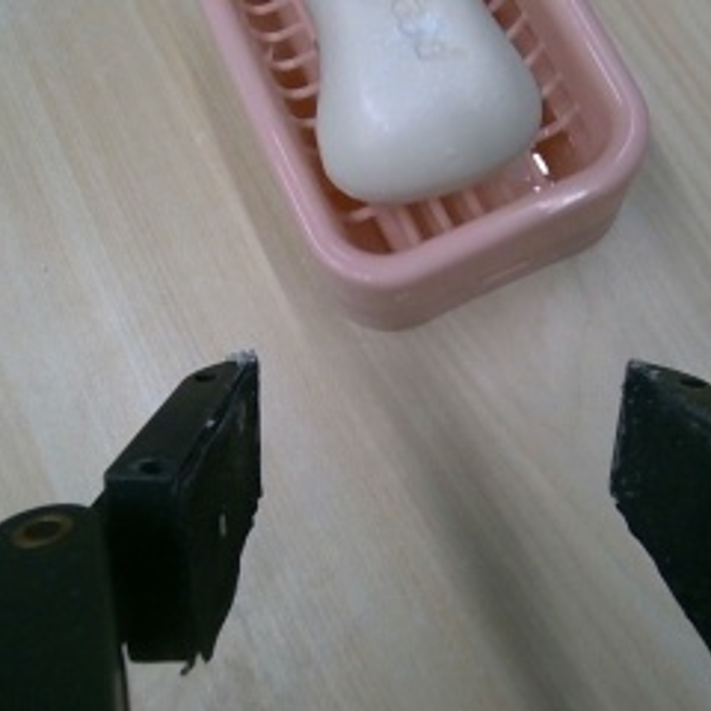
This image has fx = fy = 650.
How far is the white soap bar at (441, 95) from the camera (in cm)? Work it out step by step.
True span ≈ 4.7 cm
Edges: (319, 104), (537, 89)
Span in pixels = √((537 - 319)² + (104 - 89)²) = 219 px
Depth = focal length · true span / span in pixels = 650 · 4.7 / 219 = 13.9 cm
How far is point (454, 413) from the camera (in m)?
0.17
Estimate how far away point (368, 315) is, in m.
0.16
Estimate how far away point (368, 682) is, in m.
0.16
